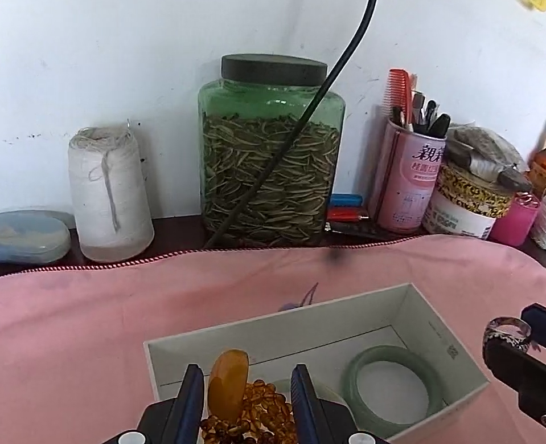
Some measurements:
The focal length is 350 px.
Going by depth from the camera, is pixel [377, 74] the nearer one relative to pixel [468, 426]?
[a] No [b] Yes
a
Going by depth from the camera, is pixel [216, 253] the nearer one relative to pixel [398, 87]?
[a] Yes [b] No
a
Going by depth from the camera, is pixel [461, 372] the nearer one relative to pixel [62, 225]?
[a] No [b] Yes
b
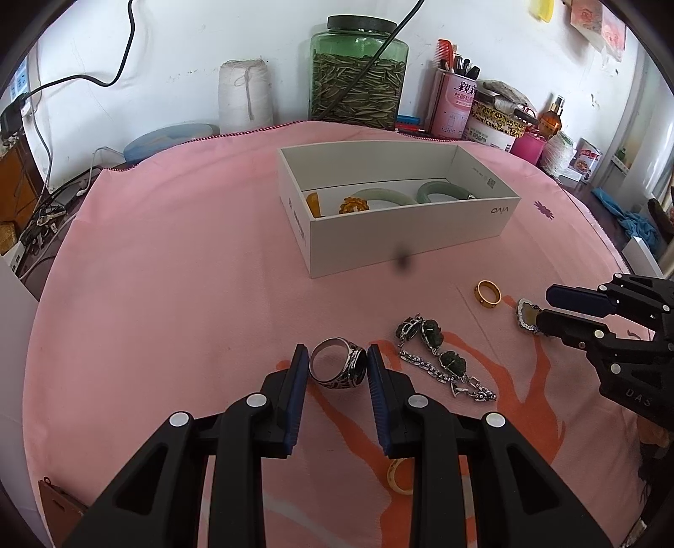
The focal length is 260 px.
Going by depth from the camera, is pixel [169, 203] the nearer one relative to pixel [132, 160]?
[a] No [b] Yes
b
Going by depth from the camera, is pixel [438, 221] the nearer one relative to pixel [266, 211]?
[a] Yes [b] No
a
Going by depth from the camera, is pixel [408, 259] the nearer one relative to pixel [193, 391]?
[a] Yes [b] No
b
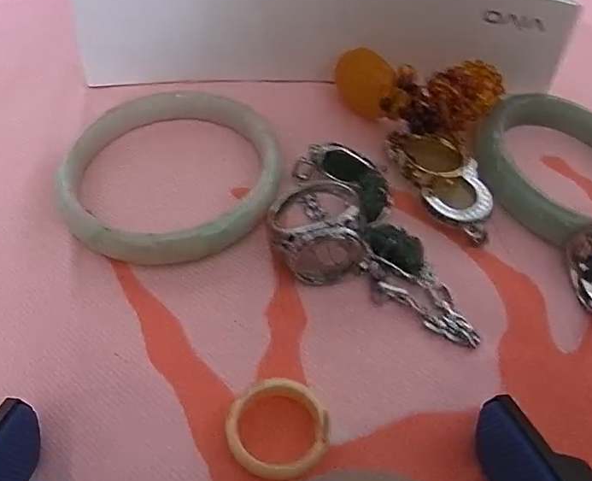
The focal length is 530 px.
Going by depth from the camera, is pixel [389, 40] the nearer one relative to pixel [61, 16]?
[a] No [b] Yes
b
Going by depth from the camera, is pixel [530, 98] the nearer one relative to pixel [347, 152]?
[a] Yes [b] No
b
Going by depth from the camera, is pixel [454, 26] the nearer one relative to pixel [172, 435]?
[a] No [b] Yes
a
